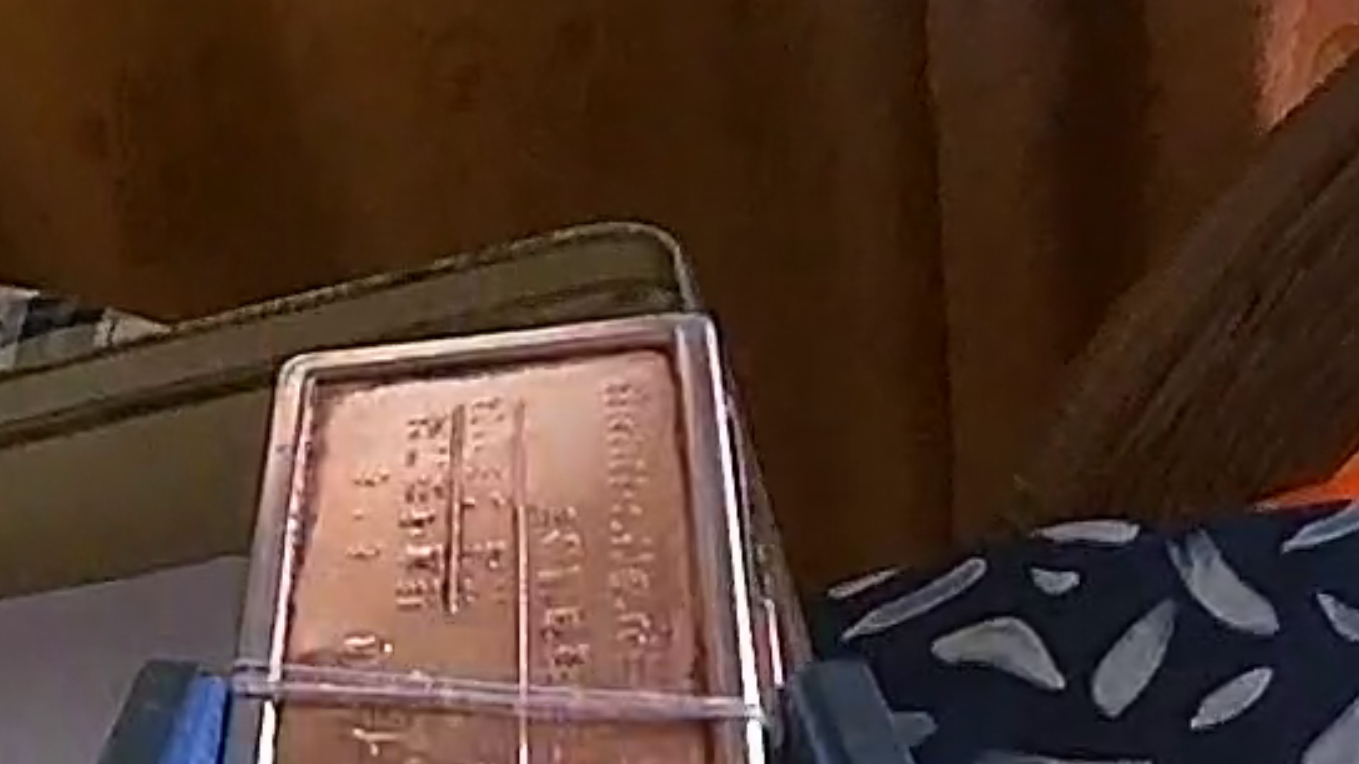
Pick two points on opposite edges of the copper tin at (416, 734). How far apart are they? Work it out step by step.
Actual size ~ 4.1 cm
Endpoints: (229, 736), (763, 732)
Size in the image = sqrt((763 - 229)**2 + (736 - 732)**2) = 534 px
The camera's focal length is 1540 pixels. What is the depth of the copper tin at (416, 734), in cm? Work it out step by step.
Distance = focal length * actual size / size in the image = 1540 * 4.1 / 534 = 11.8 cm
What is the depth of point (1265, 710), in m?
0.27
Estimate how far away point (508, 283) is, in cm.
23.0
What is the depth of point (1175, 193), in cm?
39.7
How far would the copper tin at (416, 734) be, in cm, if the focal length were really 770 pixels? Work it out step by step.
Distance = focal length * actual size / size in the image = 770 * 4.1 / 534 = 5.9 cm
